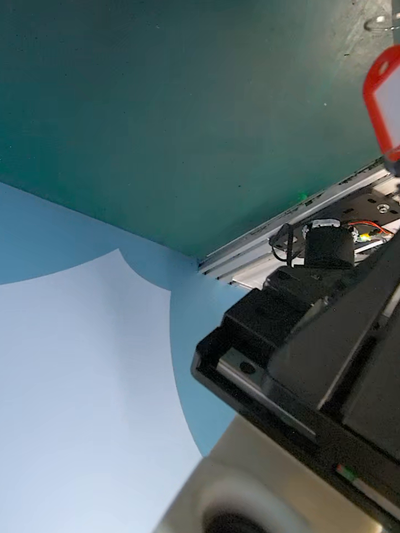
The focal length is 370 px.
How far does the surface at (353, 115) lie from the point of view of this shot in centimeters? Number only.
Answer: 35.5
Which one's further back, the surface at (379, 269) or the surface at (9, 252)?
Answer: surface at (9, 252)
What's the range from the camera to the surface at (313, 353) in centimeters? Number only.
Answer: 12.0
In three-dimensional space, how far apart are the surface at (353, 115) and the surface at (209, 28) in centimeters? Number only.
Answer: 16.1
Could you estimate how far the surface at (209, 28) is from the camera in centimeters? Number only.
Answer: 29.5
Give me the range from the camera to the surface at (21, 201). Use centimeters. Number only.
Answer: 65.8
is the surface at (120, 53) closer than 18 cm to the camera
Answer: no
